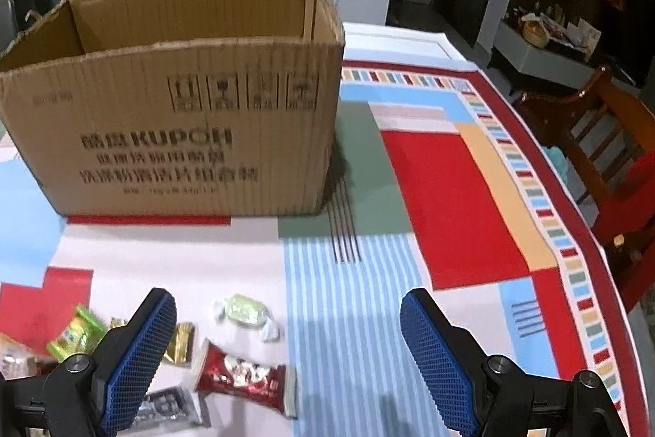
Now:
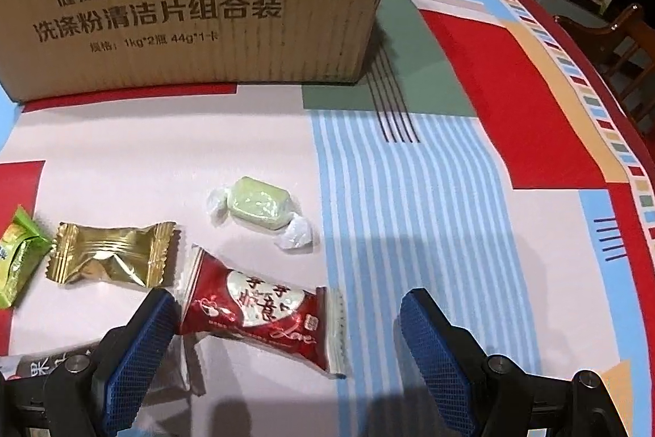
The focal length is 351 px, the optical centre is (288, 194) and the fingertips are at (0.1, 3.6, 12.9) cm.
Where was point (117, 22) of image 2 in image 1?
[144, 178]
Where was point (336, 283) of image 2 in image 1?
[294, 364]
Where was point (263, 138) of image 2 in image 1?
[249, 263]
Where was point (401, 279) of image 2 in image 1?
[339, 363]
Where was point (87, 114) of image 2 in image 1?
[121, 234]
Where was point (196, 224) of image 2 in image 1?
[205, 323]
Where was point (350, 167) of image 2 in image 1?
[307, 283]
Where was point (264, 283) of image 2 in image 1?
[246, 362]
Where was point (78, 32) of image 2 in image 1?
[114, 180]
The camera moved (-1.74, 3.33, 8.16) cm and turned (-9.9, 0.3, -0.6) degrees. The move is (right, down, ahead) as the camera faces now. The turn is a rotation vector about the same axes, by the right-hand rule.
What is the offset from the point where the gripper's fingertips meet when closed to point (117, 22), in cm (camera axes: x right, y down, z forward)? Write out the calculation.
Same point in image 1: (144, 178)
Lens distortion: too large to triangulate
Depth ≈ 14.4 cm
Right of the camera ≈ -8.4 cm
Down from the camera ≈ -8.5 cm
Offset = (right, down, depth) − fingertips = (-8.4, -8.5, 14.4) − (0.1, 3.6, 12.9) = (-8.5, -12.1, 1.5) cm
Between the fingers? no
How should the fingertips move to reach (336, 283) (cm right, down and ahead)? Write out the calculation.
Same point in image 1: (294, 364)
Lens distortion: large, but it mostly cancels out here
Without the rotation = (294, 364) rotated by (9.9, -0.3, 0.6) degrees = (290, 294)
Parallax in x = 290 − 336 = -46 px
Pixels from centre = 290 − 288 = 2 px
Depth = (focal length × move right − pixels from centre × move ahead) / parallax = (351 × (-1.74) − 2 × 8.16) / (-46) = (-610.74 − 16.32) / (-46) = -627.06 / (-46) = 13.6 cm
Right of the camera ≈ 1.9 cm
Down from the camera ≈ 3.6 cm
Offset = (right, down, depth) − fingertips = (1.9, 3.6, 13.6) − (0.1, 3.6, 12.9) = (1.8, 0.0, 0.7) cm
Between the fingers? maybe
